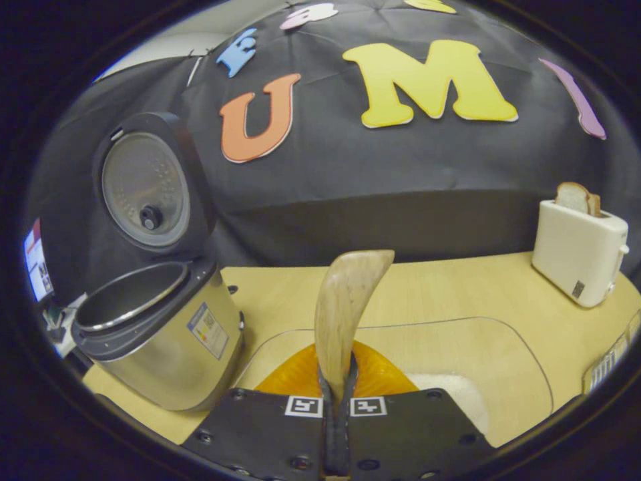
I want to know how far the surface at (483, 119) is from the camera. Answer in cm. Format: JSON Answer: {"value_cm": 32.5}
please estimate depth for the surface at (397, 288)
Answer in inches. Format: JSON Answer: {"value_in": 15.3}
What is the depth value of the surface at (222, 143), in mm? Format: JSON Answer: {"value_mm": 675}
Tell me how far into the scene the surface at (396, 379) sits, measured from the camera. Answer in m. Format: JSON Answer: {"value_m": 0.080}
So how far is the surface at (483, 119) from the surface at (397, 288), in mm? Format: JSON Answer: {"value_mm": 487}
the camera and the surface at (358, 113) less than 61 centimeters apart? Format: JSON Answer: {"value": true}
